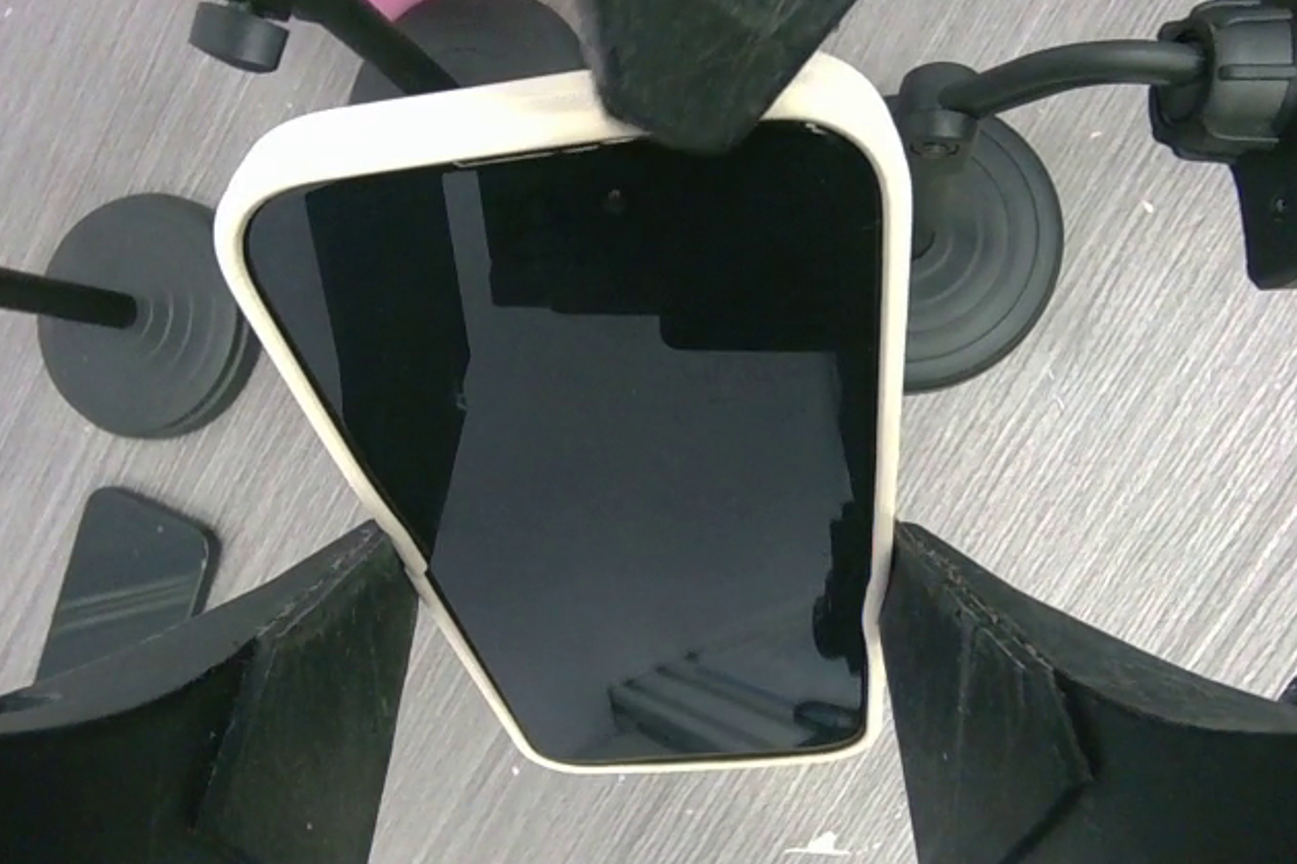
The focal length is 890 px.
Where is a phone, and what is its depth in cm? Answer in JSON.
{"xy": [576, 314], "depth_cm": 10.1}
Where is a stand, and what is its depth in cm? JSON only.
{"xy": [145, 339], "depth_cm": 39.7}
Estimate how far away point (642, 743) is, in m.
0.169
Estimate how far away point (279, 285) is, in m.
0.098
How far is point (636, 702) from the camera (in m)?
0.158
